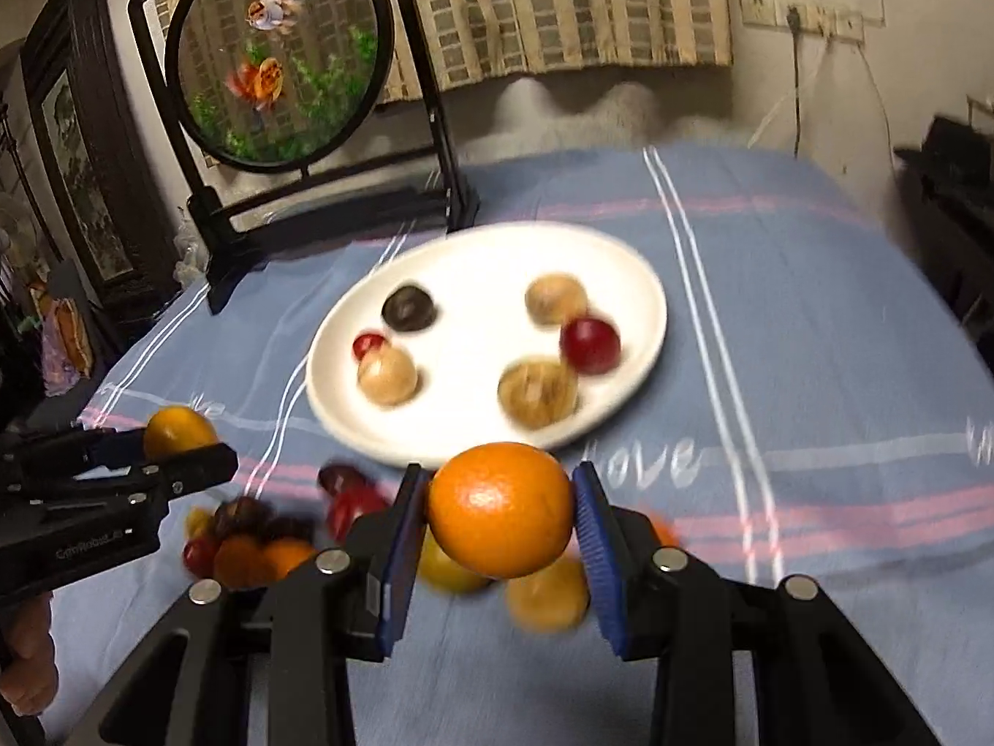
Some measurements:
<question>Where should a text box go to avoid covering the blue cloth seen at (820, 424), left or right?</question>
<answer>Left</answer>
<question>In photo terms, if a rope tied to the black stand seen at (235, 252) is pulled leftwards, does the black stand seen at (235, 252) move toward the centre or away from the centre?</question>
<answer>Away from the centre</answer>
